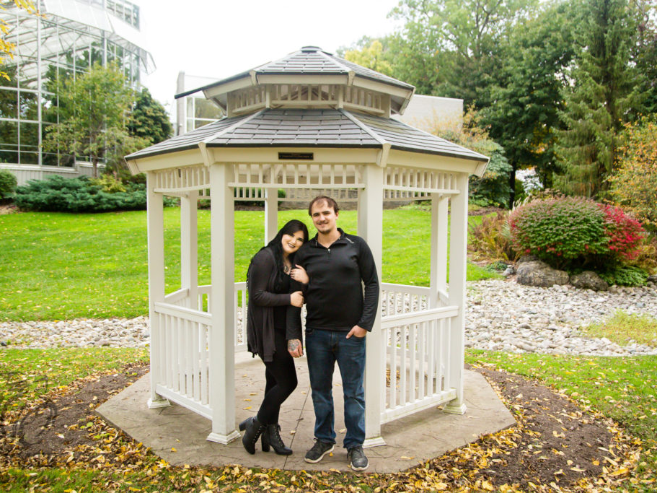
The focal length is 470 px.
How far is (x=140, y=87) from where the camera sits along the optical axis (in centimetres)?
2543

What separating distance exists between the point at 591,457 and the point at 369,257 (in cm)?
255

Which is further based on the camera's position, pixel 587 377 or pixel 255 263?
pixel 587 377

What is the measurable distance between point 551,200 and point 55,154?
21.1 metres

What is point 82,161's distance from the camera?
22.7 meters

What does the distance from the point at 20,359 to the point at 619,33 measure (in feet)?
77.9

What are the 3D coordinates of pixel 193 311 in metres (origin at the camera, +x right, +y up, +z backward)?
(-1.21, -0.58, -4.16)

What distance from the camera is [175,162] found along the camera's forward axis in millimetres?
4161

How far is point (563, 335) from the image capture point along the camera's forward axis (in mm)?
8290

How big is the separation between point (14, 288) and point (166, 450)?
9.66 m

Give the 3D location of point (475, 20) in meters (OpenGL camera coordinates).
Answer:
(9.44, 14.51, -30.41)

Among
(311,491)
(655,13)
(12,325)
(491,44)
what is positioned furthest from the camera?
(491,44)

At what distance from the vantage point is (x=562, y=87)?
79.5 feet

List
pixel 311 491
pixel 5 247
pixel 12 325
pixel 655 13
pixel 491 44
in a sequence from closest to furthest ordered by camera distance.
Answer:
1. pixel 311 491
2. pixel 12 325
3. pixel 5 247
4. pixel 655 13
5. pixel 491 44

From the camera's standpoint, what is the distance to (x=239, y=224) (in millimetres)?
16881

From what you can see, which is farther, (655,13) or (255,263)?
(655,13)

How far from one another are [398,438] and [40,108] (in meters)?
23.3

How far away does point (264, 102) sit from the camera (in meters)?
4.60

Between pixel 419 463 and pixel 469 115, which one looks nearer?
pixel 419 463

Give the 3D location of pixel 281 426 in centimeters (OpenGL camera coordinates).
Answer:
(-43, -164, -425)

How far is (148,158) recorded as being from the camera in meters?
4.41

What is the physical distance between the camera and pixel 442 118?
2271 cm

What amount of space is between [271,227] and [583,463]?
4.12m
